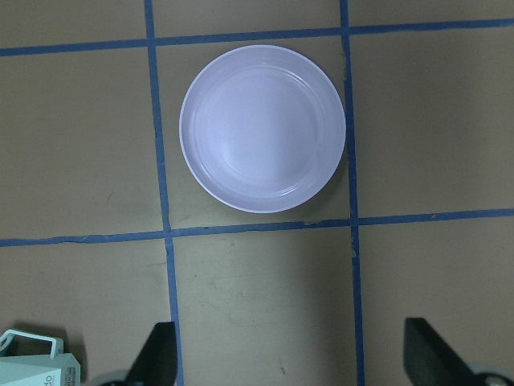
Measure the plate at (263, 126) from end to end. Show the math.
Real span: about 20.1 cm
Opposite edges: (262, 45), (262, 212)
Span in pixels = 212 - 45 = 167 px
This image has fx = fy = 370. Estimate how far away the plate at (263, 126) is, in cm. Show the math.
Depth = focal length * real span / span in pixels = 370 * 20.1 / 167 = 44.5 cm
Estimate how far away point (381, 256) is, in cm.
48.8
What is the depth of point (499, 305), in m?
0.495
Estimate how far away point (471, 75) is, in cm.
47.0
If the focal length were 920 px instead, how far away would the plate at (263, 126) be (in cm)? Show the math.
Depth = focal length * real span / span in pixels = 920 * 20.1 / 167 = 110.7 cm
